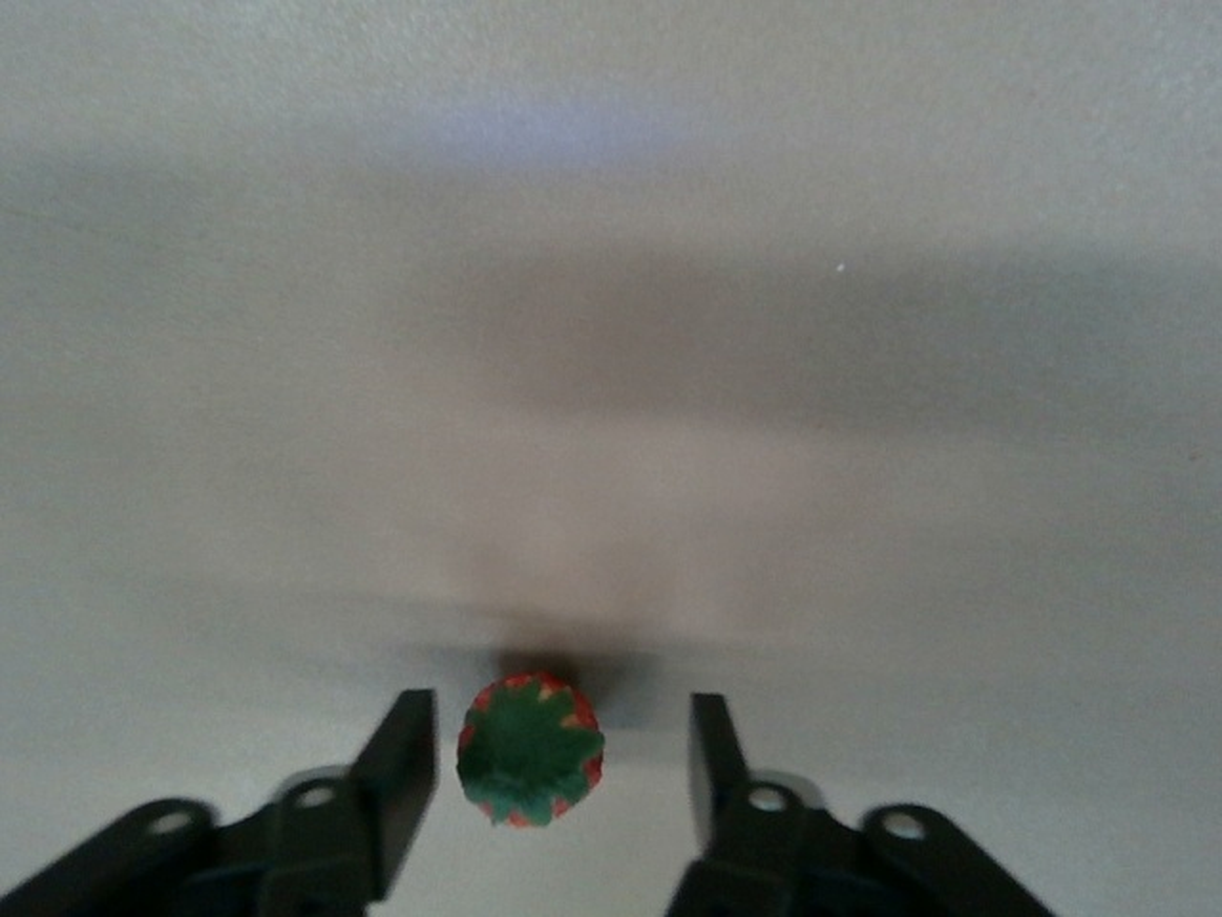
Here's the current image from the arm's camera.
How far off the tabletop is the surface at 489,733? 21 mm.
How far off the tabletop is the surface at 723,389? 0 mm.
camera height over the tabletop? 137 mm.
